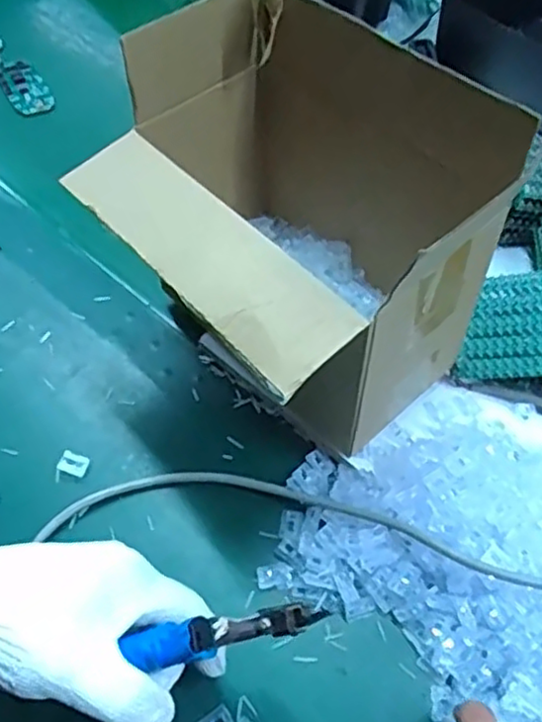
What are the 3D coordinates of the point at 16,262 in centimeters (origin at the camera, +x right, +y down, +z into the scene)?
(-22.9, -8.8, 61.6)

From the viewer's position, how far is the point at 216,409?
0.547 metres

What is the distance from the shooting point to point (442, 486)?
475 millimetres

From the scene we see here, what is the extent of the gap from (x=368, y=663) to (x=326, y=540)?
82 millimetres

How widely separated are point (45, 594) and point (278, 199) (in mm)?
380

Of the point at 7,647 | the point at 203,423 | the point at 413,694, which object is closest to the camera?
the point at 7,647

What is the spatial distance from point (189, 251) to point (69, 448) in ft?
0.654

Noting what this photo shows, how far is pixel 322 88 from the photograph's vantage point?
52.1 centimetres

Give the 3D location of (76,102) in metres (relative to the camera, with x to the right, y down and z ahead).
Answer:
(-0.214, -0.285, 0.756)

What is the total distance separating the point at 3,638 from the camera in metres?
0.344

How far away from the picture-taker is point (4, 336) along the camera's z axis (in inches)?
22.37

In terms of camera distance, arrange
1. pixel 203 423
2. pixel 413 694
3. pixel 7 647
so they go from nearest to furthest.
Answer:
pixel 7 647 < pixel 413 694 < pixel 203 423

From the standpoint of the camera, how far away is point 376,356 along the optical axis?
41.0 cm

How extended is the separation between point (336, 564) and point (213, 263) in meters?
0.223

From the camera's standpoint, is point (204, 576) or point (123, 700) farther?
point (204, 576)

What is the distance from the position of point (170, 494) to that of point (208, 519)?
0.034 metres

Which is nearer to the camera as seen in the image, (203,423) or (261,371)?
(261,371)

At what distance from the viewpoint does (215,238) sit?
41.3cm

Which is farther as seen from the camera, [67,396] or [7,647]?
[67,396]

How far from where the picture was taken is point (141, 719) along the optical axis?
1.169 ft

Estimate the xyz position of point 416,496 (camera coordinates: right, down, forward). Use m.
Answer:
(0.100, 0.094, 0.475)

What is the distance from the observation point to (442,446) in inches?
19.89

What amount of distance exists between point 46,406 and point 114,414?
52mm
